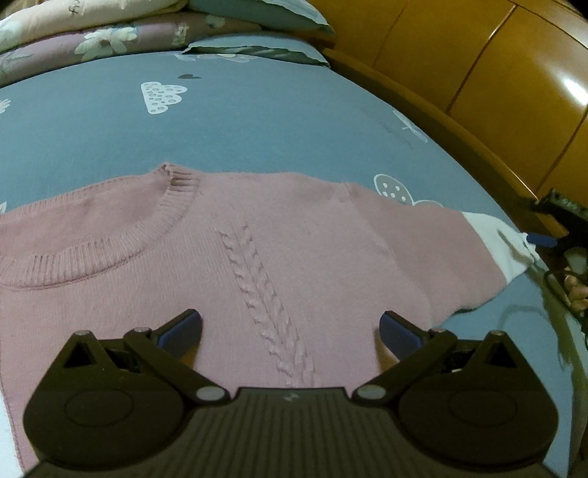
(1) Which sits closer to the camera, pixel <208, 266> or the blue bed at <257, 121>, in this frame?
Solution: pixel <208, 266>
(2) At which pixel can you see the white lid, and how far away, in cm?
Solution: No white lid in this image
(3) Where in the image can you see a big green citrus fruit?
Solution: Can't see any big green citrus fruit
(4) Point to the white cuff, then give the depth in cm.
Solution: <495, 242>, 29.3cm
